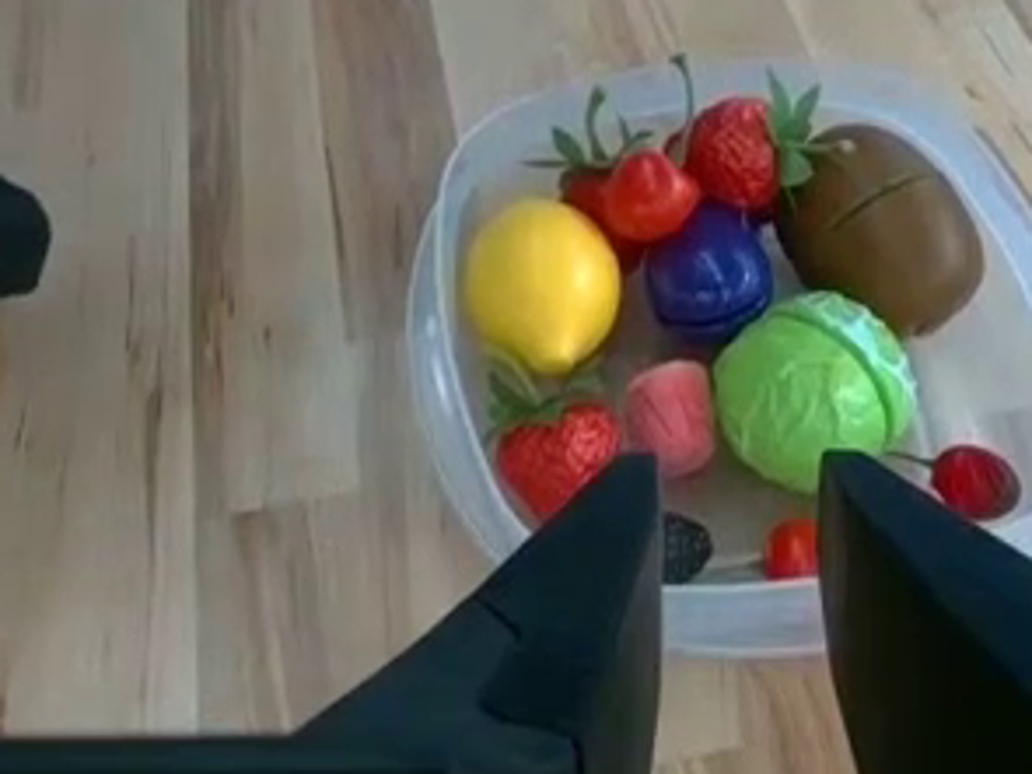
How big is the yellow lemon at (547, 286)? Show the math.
True size: about 4.4 cm
Edge pixels: (473, 239), (609, 325)
Size in the image = sqrt((609 - 473)^2 + (325 - 239)^2) = 161 px
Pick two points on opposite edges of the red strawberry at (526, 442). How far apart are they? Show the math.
True size: about 2.7 cm
Edge pixels: (498, 471), (572, 397)
Size in the image = sqrt((572 - 498)^2 + (471 - 397)^2) = 105 px
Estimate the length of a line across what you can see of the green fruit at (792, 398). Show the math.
True size: about 5.2 cm
Edge pixels: (724, 438), (898, 339)
Size in the image = sqrt((898 - 724)^2 + (438 - 339)^2) = 200 px
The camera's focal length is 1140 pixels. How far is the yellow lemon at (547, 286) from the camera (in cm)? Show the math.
Distance = focal length * true size / size in the image = 1140 * 4.4 / 161 = 31.2 cm
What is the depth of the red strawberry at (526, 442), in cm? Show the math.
Distance = focal length * true size / size in the image = 1140 * 2.7 / 105 = 29.3 cm
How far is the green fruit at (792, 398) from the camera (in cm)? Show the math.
Distance = focal length * true size / size in the image = 1140 * 5.2 / 200 = 29.6 cm
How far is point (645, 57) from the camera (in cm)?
42.0
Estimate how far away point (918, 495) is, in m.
0.094
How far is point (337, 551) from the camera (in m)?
0.297
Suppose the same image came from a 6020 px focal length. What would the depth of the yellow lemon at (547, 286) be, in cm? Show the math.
Distance = focal length * true size / size in the image = 6020 * 4.4 / 161 = 164.5 cm
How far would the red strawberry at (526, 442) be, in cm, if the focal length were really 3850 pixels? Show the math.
Distance = focal length * true size / size in the image = 3850 * 2.7 / 105 = 99.0 cm
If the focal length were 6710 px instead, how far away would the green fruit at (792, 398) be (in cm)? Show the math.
Distance = focal length * true size / size in the image = 6710 * 5.2 / 200 = 174.5 cm
